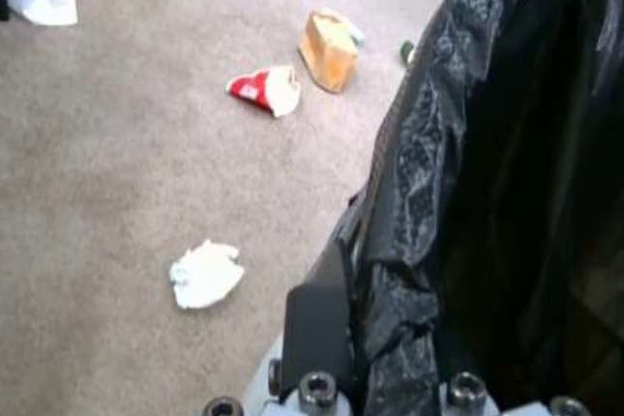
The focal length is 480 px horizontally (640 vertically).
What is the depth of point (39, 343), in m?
0.547
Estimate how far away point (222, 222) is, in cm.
76.0
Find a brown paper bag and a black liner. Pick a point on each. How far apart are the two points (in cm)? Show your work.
Brown paper bag: at (329, 50), depth ~ 110.5 cm
Black liner: at (592, 171), depth ~ 17.4 cm
Gap in the image plane ~ 37.4 cm
Depth gap = 110.5 - 17.4 = 93.1 cm
Total distance = sqrt(gap in the image plane**2 + depth gap**2) = sqrt(37.4**2 + 93.1**2) = 100.3 cm
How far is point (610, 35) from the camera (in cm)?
14.8
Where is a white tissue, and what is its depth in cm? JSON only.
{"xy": [206, 275], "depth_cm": 66.4}
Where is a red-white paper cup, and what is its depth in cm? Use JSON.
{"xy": [266, 87], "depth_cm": 95.8}
